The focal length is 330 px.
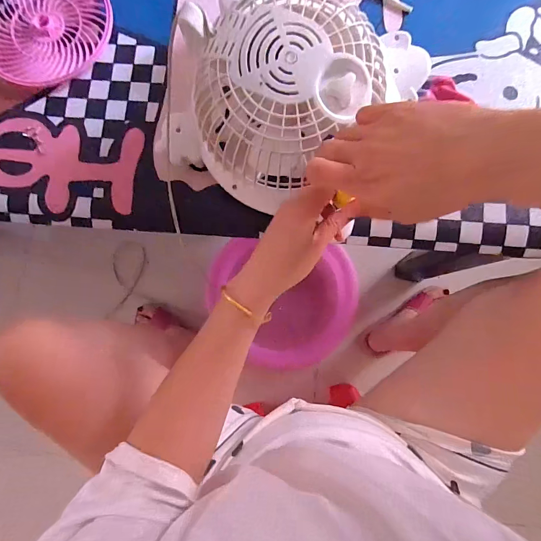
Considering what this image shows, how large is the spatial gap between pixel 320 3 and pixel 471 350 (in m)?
0.467

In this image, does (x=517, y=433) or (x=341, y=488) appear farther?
(x=517, y=433)

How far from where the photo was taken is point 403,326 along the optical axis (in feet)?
2.380

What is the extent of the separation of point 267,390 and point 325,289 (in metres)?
0.296

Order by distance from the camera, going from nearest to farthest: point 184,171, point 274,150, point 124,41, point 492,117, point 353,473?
point 492,117 < point 353,473 < point 274,150 < point 184,171 < point 124,41

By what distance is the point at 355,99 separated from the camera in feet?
1.002

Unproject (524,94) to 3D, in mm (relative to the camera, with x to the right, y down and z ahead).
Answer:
(329, -228, 437)

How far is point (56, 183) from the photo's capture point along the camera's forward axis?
1.410ft

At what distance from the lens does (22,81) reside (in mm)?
438

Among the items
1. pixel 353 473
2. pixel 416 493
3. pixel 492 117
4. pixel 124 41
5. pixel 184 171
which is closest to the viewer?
pixel 492 117

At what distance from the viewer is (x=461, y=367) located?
486mm

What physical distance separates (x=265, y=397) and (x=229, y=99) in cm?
71.4

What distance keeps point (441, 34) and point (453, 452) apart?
539mm

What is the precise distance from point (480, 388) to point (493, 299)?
12.6 centimetres

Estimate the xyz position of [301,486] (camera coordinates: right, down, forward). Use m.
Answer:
(0.024, 0.167, 0.253)

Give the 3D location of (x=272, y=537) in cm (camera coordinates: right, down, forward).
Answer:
(0.1, 17.1, 21.0)

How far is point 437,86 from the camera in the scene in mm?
432

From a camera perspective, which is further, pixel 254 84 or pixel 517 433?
pixel 517 433

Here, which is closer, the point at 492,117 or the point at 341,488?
the point at 492,117

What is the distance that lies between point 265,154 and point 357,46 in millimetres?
123

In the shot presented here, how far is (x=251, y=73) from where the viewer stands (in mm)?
299

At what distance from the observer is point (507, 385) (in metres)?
0.442

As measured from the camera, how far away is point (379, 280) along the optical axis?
0.855 m
